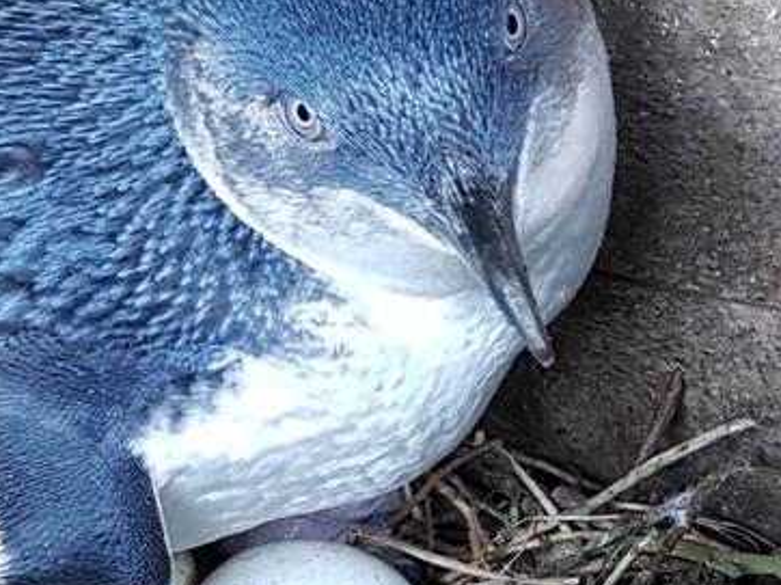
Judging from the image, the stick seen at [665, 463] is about 2 inches long.
